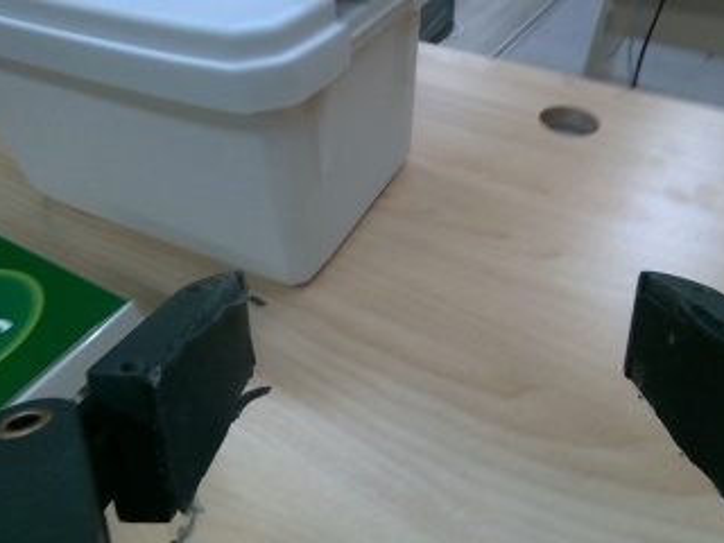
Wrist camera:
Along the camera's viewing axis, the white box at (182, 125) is 22.1 cm out.
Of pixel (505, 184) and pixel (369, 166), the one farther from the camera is pixel (505, 184).
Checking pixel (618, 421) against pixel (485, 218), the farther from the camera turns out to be pixel (485, 218).
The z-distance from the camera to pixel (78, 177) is 30.0 cm.
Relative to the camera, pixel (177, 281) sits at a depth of 29.0 cm.
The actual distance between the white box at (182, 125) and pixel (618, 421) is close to 23.7 cm.
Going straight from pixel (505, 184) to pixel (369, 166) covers 10.7 cm.
